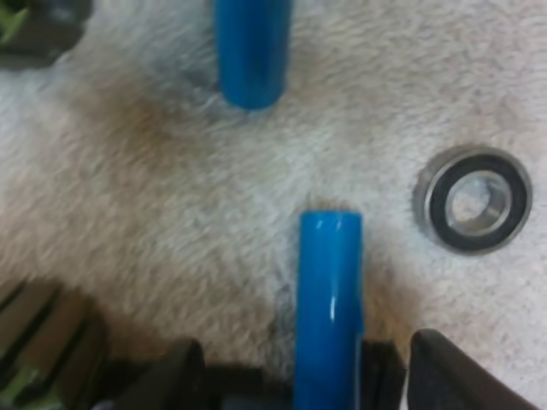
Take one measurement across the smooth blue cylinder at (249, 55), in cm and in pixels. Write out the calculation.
Physical size ~ 1.6 cm
Opposite edges: (218, 55), (287, 55)
Size in the image = 287 - 218 = 69 px
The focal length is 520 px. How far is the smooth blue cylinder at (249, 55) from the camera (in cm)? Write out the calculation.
Depth = focal length * physical size / size in the image = 520 * 1.6 / 69 = 12.1 cm
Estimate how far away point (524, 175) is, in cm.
14.9
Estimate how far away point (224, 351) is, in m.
0.163
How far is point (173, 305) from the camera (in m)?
0.158
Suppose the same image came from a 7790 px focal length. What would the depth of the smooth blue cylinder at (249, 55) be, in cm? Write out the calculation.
Depth = focal length * physical size / size in the image = 7790 * 1.6 / 69 = 180.6 cm
